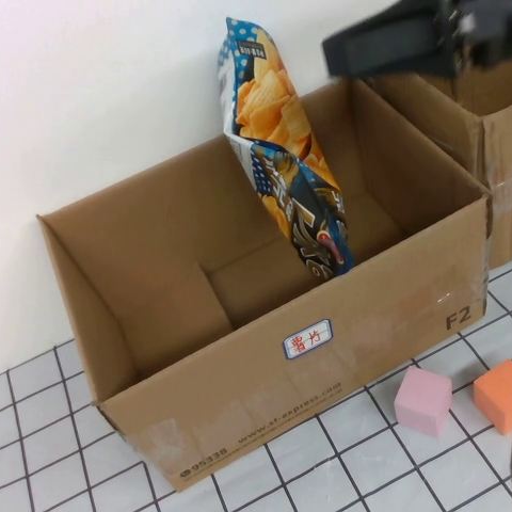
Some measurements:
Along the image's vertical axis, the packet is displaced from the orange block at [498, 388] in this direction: up.
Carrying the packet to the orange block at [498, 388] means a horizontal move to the right in the frame.
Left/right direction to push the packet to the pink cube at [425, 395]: right.
